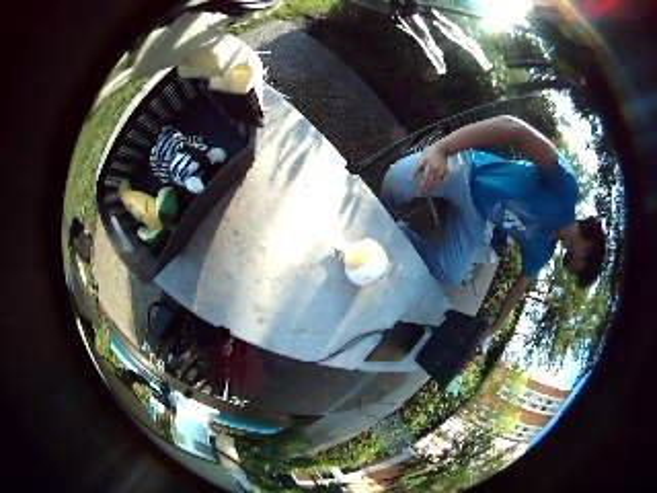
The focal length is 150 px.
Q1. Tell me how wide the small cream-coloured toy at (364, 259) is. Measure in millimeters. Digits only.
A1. 104

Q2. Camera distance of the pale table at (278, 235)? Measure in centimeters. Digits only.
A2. 35.4

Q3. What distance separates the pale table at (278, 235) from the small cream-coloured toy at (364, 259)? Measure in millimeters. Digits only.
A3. 216

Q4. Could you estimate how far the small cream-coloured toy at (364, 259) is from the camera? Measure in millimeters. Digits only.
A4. 369

